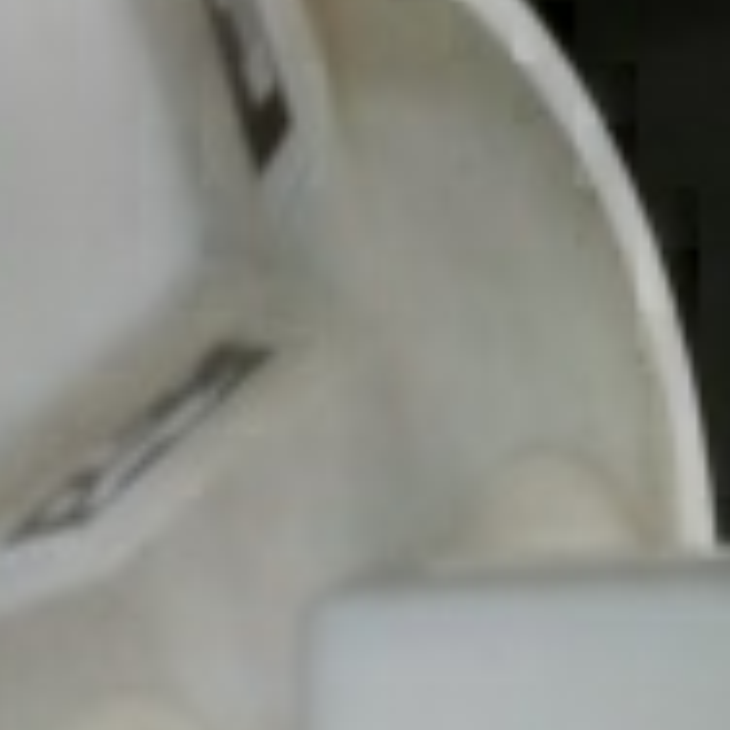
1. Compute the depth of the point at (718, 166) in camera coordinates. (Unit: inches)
6.2 inches
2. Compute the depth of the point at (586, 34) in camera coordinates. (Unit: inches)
6.2 inches
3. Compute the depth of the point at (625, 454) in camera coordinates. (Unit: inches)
5.9 inches
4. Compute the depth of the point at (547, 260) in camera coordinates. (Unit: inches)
6.0 inches
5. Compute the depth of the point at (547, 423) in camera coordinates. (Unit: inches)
6.1 inches
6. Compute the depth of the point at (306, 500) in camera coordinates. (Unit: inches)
6.2 inches
